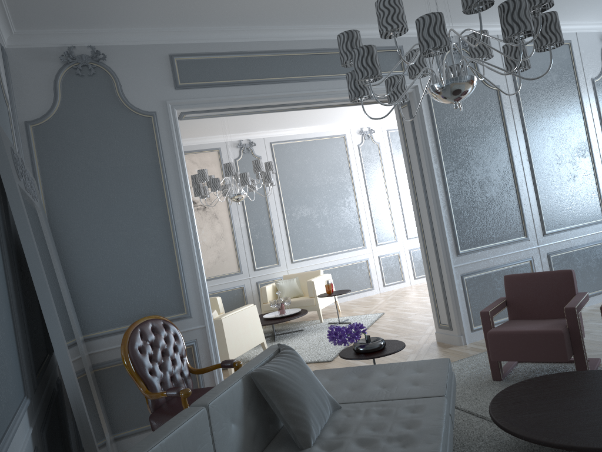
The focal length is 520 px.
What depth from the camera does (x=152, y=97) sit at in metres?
3.62

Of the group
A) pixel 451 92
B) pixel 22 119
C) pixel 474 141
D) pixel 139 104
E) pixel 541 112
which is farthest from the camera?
pixel 541 112

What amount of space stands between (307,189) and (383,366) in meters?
5.25

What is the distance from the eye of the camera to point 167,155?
363 cm

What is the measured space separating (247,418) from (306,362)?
2.81 metres

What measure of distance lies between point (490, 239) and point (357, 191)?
12.5 ft

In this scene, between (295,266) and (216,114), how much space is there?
13.5 feet

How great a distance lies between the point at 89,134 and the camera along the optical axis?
3.45 meters

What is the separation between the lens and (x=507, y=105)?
4.81m

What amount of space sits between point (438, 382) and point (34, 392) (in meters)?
1.76

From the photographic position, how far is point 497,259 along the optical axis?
181 inches

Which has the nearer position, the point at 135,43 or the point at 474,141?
the point at 135,43

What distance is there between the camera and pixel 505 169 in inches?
186

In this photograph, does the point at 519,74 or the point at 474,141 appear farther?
the point at 474,141

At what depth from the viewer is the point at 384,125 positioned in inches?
338

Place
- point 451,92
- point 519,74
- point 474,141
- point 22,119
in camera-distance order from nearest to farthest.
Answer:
point 451,92
point 519,74
point 22,119
point 474,141

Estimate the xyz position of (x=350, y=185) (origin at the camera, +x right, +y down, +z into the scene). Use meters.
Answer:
(0.78, -0.50, 8.25)

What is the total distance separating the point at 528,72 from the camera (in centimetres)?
495

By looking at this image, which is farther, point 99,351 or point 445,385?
point 99,351

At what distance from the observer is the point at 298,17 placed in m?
3.85

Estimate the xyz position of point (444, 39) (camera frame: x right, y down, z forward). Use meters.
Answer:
(0.55, -0.68, 2.02)

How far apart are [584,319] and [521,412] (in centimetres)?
269

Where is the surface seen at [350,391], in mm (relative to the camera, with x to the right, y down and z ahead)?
(247, 867, 2588)
